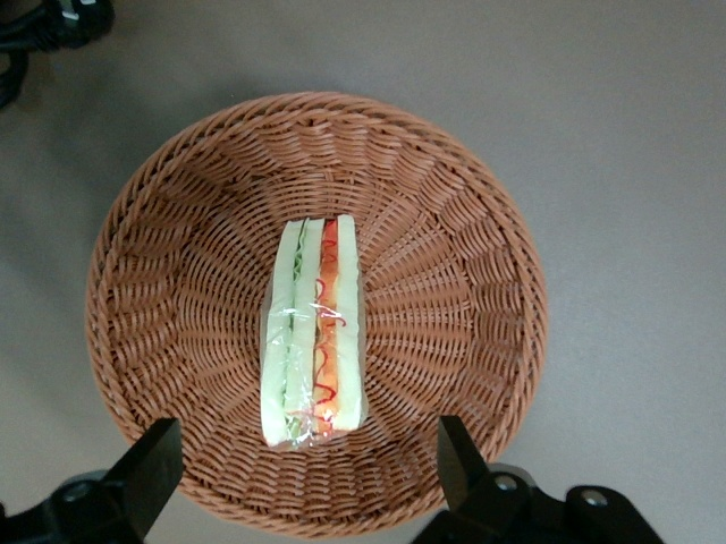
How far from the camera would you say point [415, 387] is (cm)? 32.4cm
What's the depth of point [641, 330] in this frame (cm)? 32.6cm
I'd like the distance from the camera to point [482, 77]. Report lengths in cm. 29.9cm
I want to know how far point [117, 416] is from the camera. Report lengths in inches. 11.4in
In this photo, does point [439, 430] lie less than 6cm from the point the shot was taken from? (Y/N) N
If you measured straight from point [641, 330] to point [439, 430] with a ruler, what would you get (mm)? 257mm
